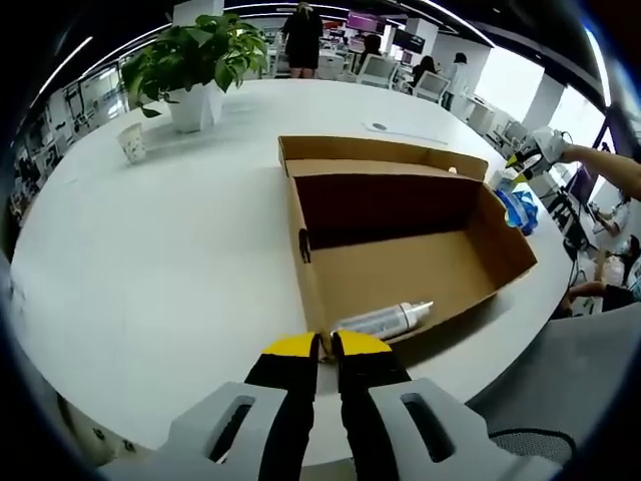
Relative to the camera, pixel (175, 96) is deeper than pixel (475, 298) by 5.4 cm.
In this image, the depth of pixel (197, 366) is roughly 15.4 cm.
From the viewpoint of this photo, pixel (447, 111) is 90.3 cm away.
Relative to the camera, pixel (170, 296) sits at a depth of 18.9 cm.
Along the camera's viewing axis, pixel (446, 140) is 56.7 cm out.
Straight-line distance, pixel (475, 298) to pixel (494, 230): 10.6 cm.
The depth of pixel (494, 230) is 24.9 cm.
